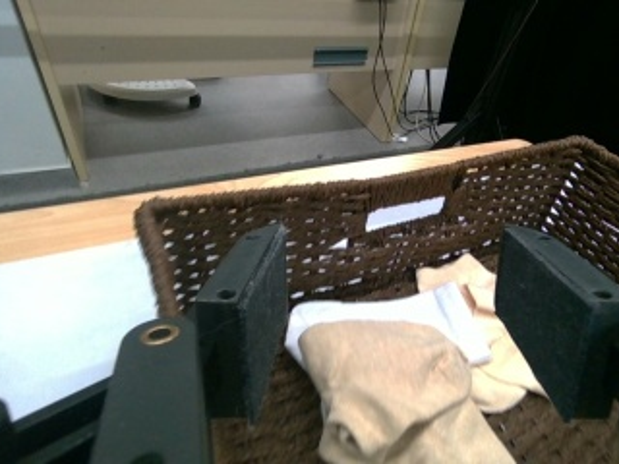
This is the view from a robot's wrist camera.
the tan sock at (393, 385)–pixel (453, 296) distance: 0.12 m.
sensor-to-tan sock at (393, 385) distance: 0.24 m.
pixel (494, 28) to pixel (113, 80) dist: 1.26 m.
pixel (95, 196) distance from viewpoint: 1.41 m.
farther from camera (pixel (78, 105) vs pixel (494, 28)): Pixel (78, 105).
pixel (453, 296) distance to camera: 0.33 m.
